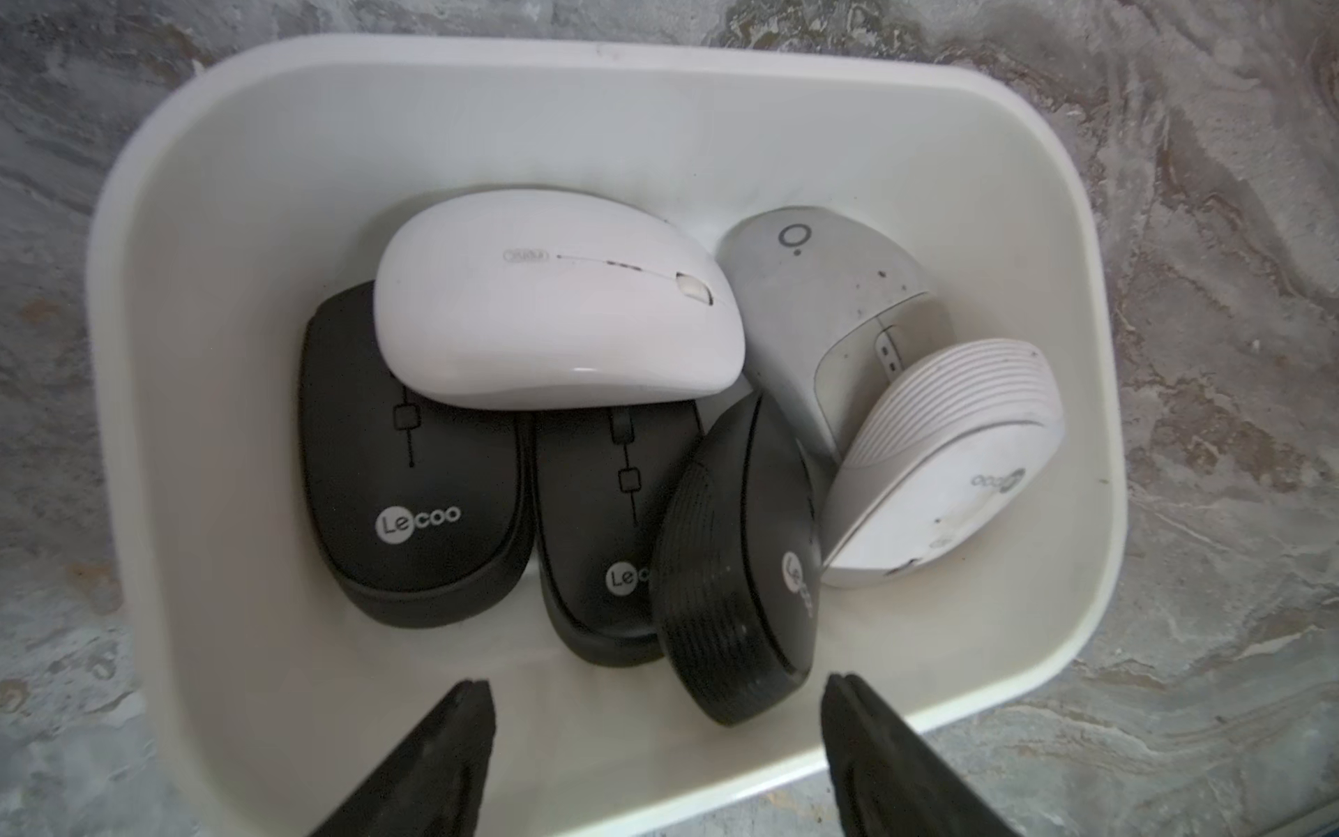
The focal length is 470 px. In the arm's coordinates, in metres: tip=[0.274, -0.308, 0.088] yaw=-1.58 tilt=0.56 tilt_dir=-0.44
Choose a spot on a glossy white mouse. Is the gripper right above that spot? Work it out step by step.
Glossy white mouse: pixel (558, 304)
Going straight down, the gripper lands at: (619, 619)
Gap right in the image ≈ -0.019 m
Gap up in the image ≈ 0.081 m
Image right, in the arm's axes = (cos(yaw), sin(yaw)) = (cos(-1.58), sin(-1.58)) = (-0.009, -1.000)
Image up, in the arm's axes = (-sin(yaw), cos(yaw)) = (1.000, -0.009)
Move = gap right × image right + gap up × image up = -0.019 × (-0.009, -1.000) + 0.081 × (1.000, -0.009) = (0.081, 0.018) m
New position = tip + move = (0.274, -0.308) + (0.081, 0.018) = (0.355, -0.290) m
Distance to move = √(0.081² + 0.018²) = 0.083 m
Lined up (within 0.02 m)? 0.083 ≥ 0.02, so no
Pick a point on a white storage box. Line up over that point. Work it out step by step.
White storage box: pixel (581, 125)
Going straight down, the gripper lands at: (619, 619)
Gap right in the image ≈ -0.014 m
Gap up in the image ≈ 0.121 m
Image right, in the arm's axes = (cos(yaw), sin(yaw)) = (cos(-1.58), sin(-1.58)) = (-0.009, -1.000)
Image up, in the arm's axes = (-sin(yaw), cos(yaw)) = (1.000, -0.009)
Move = gap right × image right + gap up × image up = -0.014 × (-0.009, -1.000) + 0.121 × (1.000, -0.009) = (0.121, 0.013) m
New position = tip + move = (0.274, -0.308) + (0.121, 0.013) = (0.395, -0.295) m
Distance to move = √(0.121² + 0.013²) = 0.122 m
Lined up before the move (within 0.02 m)? 0.122 ≥ 0.02, so no
